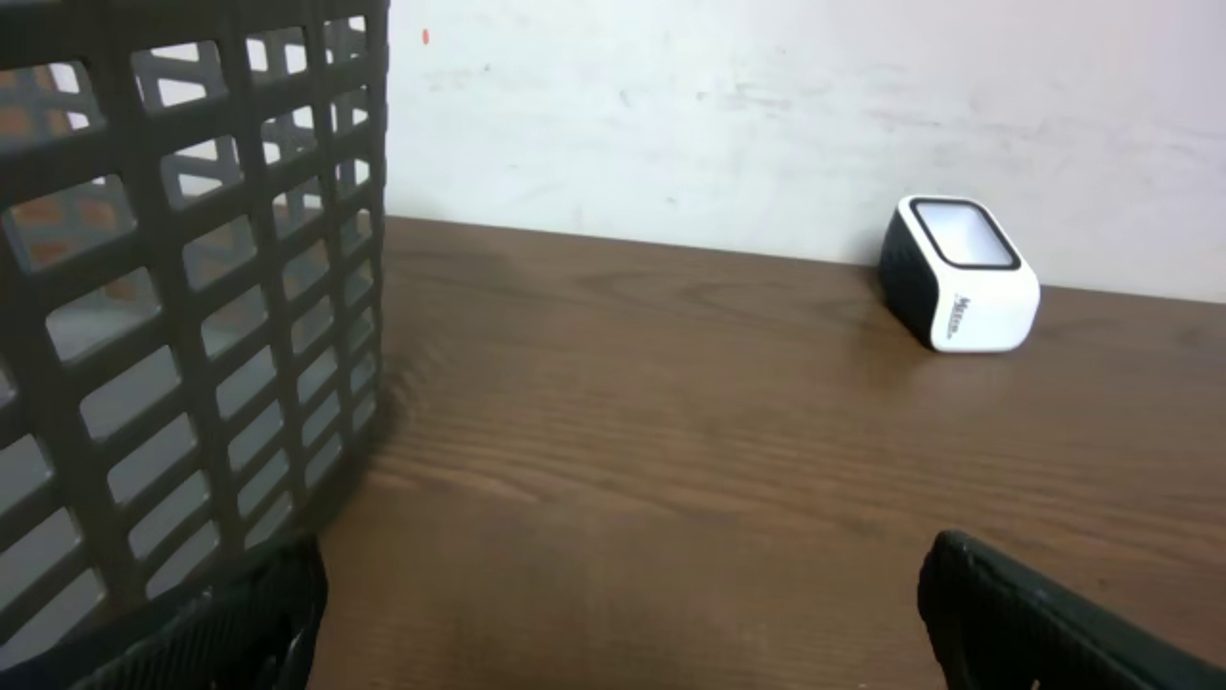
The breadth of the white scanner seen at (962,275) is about 11.9 cm.
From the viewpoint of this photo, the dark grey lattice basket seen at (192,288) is 16.0 cm away.
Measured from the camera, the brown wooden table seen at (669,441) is 36.7 cm away.
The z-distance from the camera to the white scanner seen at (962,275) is 45.7 cm.
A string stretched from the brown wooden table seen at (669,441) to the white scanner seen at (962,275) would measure 26.5 cm.
